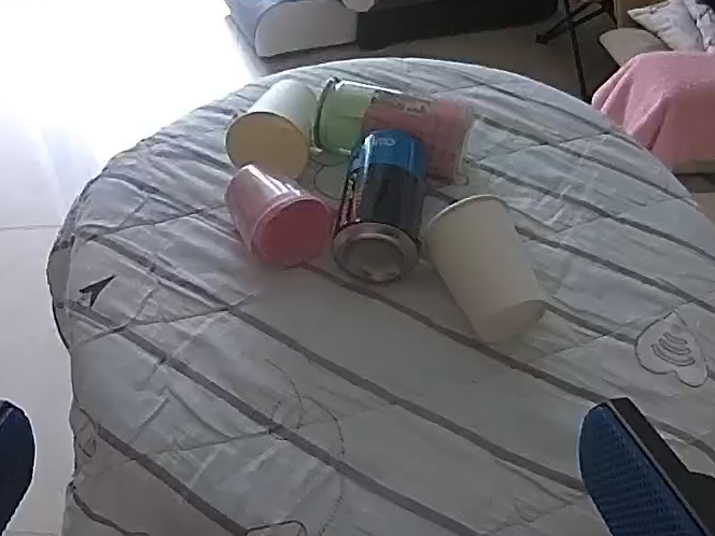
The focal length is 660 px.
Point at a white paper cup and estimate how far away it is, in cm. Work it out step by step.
Position in the image: (475, 245)
Edge pixels: (453, 203), (518, 333)
Apparent size = sqrt((518 - 453)^2 + (333 - 203)^2) = 145 px
Actual size ≈ 10.2 cm
Depth = focal length * actual size / apparent size = 660 * 10.2 / 145 = 46.4 cm
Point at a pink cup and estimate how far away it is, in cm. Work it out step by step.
Position in the image: (283, 221)
Edge pixels: (225, 195), (326, 246)
Apparent size = sqrt((326 - 225)^2 + (246 - 195)^2) = 113 px
Actual size ≈ 8.7 cm
Depth = focal length * actual size / apparent size = 660 * 8.7 / 113 = 50.8 cm
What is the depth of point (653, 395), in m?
0.407
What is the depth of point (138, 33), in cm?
226.8
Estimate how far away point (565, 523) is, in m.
0.350
